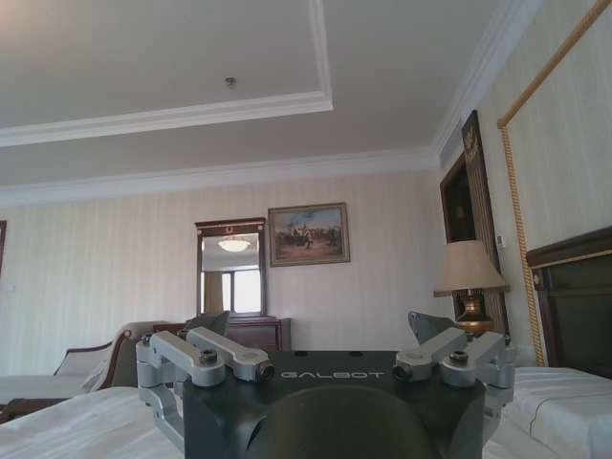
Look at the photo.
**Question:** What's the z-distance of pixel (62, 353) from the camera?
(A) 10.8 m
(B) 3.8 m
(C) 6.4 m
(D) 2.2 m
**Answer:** B

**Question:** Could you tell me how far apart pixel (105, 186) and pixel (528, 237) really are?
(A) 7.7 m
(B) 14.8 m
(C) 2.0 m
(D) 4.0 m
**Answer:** D

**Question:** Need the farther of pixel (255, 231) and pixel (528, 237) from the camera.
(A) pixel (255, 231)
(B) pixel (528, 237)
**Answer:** A

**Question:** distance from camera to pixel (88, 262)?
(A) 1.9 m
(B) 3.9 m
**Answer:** B

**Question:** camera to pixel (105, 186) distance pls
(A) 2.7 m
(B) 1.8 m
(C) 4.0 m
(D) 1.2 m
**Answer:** C

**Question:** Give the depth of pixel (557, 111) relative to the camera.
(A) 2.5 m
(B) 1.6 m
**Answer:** B

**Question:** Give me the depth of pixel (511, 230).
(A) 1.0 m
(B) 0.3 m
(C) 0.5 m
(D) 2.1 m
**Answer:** D

